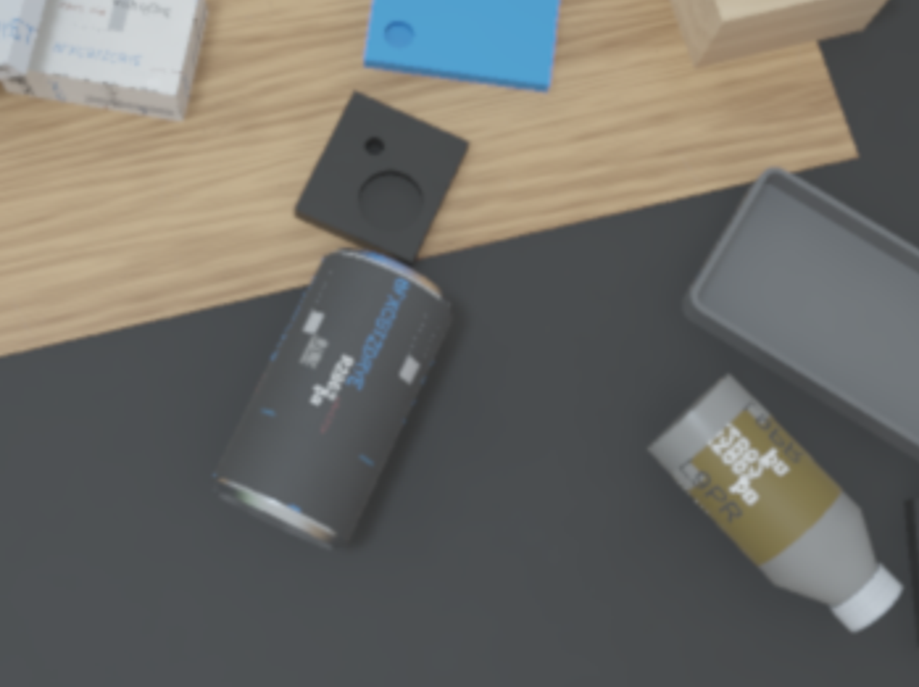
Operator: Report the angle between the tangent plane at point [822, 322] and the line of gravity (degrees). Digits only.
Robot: 90
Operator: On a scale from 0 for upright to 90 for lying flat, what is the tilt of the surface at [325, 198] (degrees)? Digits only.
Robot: 90
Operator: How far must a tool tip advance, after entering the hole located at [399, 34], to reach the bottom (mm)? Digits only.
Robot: 6
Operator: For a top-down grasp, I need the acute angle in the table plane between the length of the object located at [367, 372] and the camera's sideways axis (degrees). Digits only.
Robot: 66
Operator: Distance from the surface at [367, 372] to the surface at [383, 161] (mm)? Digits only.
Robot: 126
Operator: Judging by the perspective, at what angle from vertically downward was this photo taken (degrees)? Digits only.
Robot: 14
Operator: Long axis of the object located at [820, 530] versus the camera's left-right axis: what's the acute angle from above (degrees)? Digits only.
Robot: 47
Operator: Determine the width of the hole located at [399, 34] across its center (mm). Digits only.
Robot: 15
